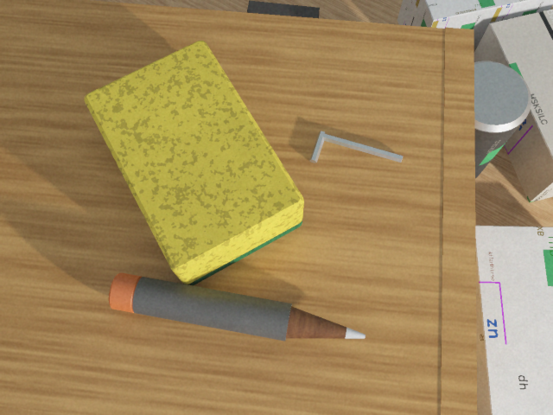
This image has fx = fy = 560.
nearest to cam (the hex key at [349, 144]|the marker at [220, 309]) ... The marker
the sponge at [196, 162] depth value ... 27.0 cm
point [104, 150] observed depth ... 31.2 cm
far object point [333, 12] vs point [479, 291] ... Point [333, 12]
estimated depth of point [501, 12] ... 54.1 cm
